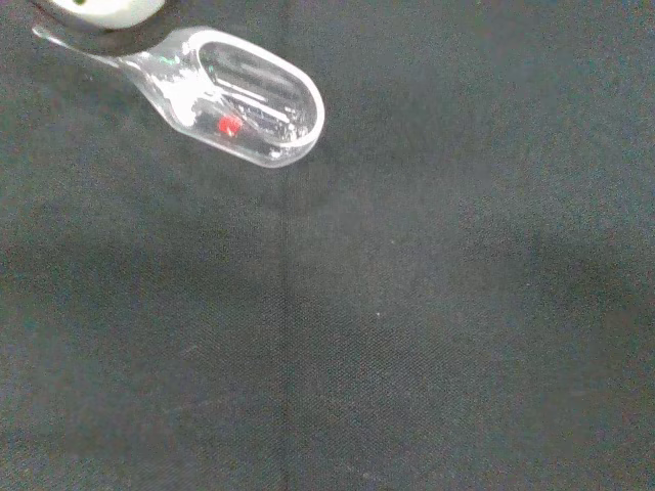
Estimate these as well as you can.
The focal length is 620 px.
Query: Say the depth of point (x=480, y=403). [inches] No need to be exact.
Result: about 8 inches
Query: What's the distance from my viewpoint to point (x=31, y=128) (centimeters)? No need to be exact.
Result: about 21 centimeters
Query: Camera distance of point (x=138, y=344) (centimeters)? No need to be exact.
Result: about 18 centimeters
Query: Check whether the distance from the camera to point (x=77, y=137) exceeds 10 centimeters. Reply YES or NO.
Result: YES
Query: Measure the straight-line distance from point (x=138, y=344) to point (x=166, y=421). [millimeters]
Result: about 25 millimeters
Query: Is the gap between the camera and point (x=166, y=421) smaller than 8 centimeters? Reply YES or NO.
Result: NO
